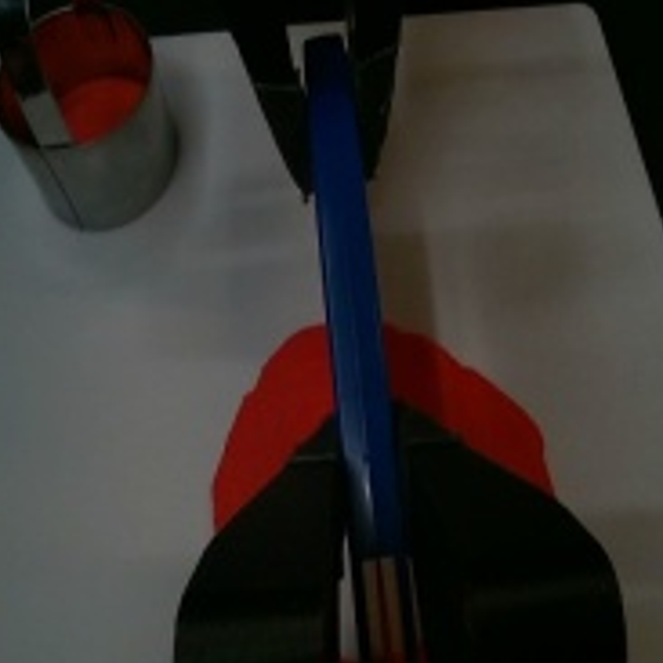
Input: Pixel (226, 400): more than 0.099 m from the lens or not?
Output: yes
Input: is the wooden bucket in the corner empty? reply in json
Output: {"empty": false, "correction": "the container isn't wooden, it looks like metal, and there's something red inside it"}
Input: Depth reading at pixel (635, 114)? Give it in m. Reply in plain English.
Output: About 0.235 m from the camera.
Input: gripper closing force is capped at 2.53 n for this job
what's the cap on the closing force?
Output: the closing force is capped at 2.53 n.
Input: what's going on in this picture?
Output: a gripper with dark jaws is holding a long blue object over a pale surface with a flat red shape on it, and a container sits in the top left corner.
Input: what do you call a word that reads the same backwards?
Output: a palindrome
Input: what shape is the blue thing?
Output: long, thin and straight
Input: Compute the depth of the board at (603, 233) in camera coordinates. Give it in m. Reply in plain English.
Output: Roughly 0.212 m from the viewpoint.
